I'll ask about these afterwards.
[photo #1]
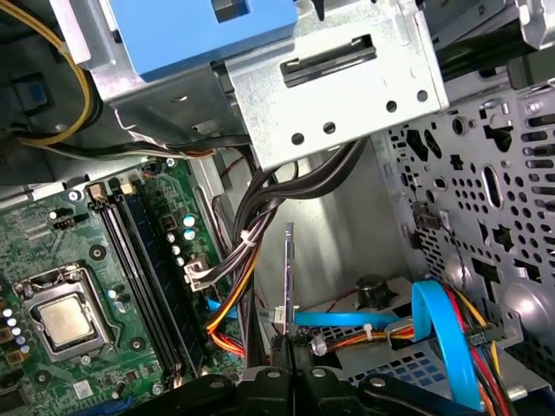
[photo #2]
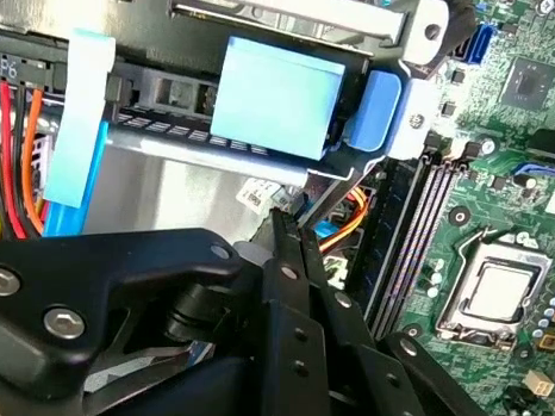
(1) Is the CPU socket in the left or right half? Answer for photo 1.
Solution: Left.
